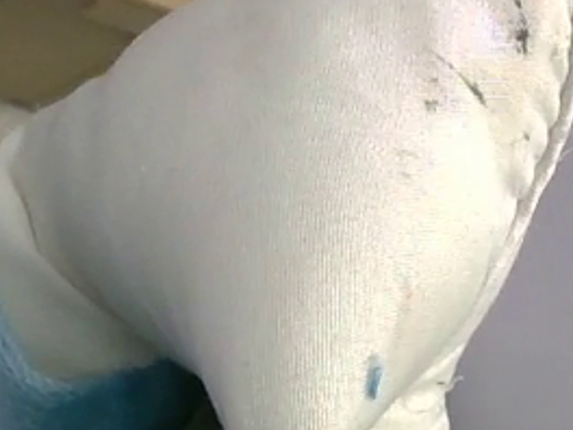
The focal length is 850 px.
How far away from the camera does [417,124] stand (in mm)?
117

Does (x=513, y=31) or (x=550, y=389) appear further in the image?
(x=550, y=389)

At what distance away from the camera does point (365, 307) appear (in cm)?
10.8

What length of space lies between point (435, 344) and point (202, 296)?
3.4 cm

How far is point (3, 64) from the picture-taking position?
431 mm

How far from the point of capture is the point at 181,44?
5.19 inches

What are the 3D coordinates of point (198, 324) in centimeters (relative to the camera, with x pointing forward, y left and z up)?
(11.2, 1.2, -1.5)

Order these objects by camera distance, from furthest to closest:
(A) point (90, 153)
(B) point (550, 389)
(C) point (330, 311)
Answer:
(B) point (550, 389) → (A) point (90, 153) → (C) point (330, 311)

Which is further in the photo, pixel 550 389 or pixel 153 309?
pixel 550 389

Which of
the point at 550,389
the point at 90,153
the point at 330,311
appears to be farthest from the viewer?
the point at 550,389

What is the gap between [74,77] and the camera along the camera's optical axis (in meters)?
0.45

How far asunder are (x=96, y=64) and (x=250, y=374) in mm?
359

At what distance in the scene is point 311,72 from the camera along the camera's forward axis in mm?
120

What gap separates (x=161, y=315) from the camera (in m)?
0.12

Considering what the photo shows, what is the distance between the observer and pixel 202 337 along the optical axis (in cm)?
11.1

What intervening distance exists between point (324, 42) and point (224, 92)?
16mm

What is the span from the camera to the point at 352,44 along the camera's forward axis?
0.12m

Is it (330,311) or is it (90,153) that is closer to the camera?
(330,311)

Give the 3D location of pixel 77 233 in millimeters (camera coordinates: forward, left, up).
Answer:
(131, 32, -3)

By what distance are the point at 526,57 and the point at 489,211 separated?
0.89 inches

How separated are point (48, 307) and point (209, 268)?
0.04 metres

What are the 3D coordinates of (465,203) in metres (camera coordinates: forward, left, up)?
(0.118, -0.025, 0.002)

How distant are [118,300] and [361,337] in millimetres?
40
